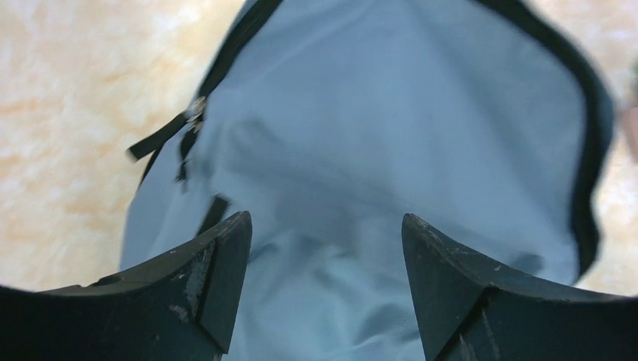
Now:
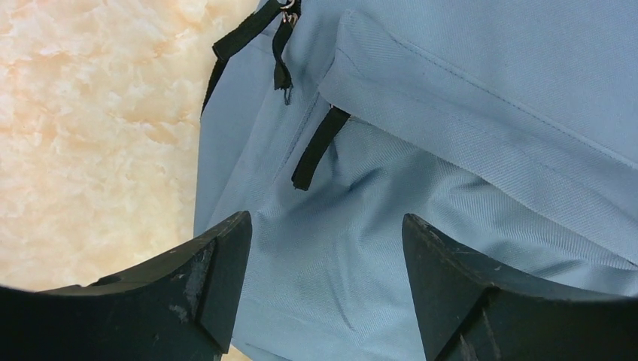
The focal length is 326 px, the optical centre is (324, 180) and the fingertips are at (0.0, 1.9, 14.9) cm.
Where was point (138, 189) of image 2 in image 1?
[68, 276]
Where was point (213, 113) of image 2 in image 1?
[138, 208]
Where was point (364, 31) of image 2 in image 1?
[247, 134]
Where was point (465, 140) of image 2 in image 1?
[330, 217]
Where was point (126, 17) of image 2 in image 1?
[77, 125]
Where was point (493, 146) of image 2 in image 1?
[353, 220]
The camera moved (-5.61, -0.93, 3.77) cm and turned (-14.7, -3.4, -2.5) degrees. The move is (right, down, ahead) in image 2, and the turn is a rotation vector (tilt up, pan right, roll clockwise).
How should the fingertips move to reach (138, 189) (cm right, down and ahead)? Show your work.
Same point in image 1: (68, 276)
Lens distortion: small
With the camera's turn undone = (68, 276) rotated by (14.7, 3.4, 2.5) degrees = (104, 178)
Parallax in x = 104 - 138 = -34 px
Pixels from centre = 104 - 324 = -220 px
Depth = (focal length * move right - pixels from centre * move ahead) / parallax = (326 * (-5.61) - (-220) * 3.77) / (-34) = (-1828.86 - (-829.4)) / (-34) = -999.46 / (-34) = 29.4 cm
Right of the camera ≈ -17.0 cm
Down from the camera ≈ 0.8 cm
From the fingertips = (right, down, depth) - fingertips = (-17.0, 0.8, 29.4) - (0.0, 1.9, 14.9) = (-17.0, -1.1, 14.5) cm
Would the fingertips close on that exact spot? no
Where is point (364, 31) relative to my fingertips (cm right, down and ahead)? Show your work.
Same point in image 1: (247, 134)
Lens distortion: small
With the camera's turn undone = (247, 134) rotated by (14.7, 3.4, 2.5) degrees = (266, 41)
Parallax in x = 266 - 364 = -98 px
Pixels from centre = 266 - 324 = -58 px
Depth = (focal length * move right - pixels from centre * move ahead) / parallax = (326 * (-5.61) - (-58) * 3.77) / (-98) = (-1828.86 - (-218.66)) / (-98) = -1610.2 / (-98) = 16.4 cm
Right of the camera = (x - centre x) * depth / focal length = (364 - 324) * 16.4 / 326 = 2.0 cm
Down from the camera = (y - centre y) * depth / focal length = (31 - 180) * 16.4 / 326 = -7.5 cm
From the fingertips = (right, down, depth) - fingertips = (2.0, -7.5, 16.4) - (0.0, 1.9, 14.9) = (2.0, -9.4, 1.5) cm
Would the fingertips close on that exact spot? no
